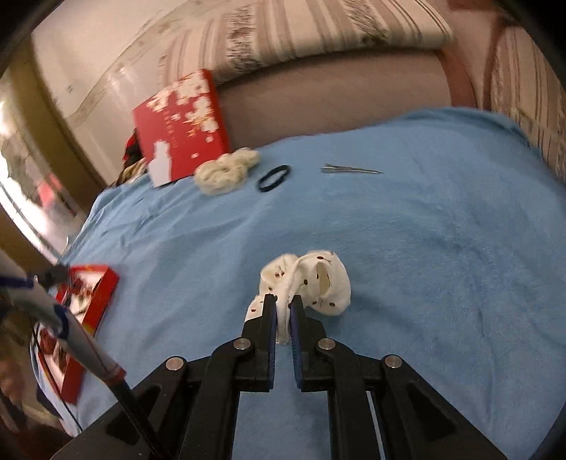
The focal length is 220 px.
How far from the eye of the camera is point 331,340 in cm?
7.8

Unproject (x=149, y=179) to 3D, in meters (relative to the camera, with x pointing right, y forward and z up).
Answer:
(-0.387, 0.544, 0.193)

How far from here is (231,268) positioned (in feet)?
0.768

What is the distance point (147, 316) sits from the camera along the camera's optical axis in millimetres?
227

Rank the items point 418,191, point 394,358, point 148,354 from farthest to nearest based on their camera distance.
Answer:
point 418,191 → point 148,354 → point 394,358

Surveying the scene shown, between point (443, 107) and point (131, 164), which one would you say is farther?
point (131, 164)

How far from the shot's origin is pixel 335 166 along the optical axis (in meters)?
0.296

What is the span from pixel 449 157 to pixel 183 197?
476 mm

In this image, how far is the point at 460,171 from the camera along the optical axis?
20.6cm

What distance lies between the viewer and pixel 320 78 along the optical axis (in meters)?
0.363

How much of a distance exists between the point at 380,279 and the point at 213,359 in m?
0.152

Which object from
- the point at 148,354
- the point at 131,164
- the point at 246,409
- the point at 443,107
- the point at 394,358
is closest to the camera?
the point at 394,358

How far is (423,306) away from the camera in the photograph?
140mm

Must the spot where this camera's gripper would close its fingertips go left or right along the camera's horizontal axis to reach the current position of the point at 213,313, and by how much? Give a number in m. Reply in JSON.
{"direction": "left", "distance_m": 0.066}

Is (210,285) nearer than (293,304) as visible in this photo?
No

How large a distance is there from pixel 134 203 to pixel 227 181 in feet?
1.130

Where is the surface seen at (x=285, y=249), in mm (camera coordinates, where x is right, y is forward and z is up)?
(6, 227, -5)

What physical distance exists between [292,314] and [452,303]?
5.37 inches

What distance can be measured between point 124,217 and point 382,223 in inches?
22.70

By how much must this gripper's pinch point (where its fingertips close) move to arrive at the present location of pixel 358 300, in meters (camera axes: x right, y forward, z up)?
(0.063, 0.037, -0.009)

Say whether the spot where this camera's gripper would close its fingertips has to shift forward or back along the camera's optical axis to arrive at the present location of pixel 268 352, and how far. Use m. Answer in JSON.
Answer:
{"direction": "back", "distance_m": 0.057}

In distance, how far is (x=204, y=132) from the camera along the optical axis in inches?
15.75

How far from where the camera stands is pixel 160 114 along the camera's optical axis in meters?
0.389

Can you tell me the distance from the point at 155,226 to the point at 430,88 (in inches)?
25.67

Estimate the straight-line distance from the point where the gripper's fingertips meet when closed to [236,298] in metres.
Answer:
0.089

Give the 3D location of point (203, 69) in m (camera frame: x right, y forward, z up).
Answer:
(-0.160, 0.329, 0.369)

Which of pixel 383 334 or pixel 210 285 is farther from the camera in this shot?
pixel 210 285
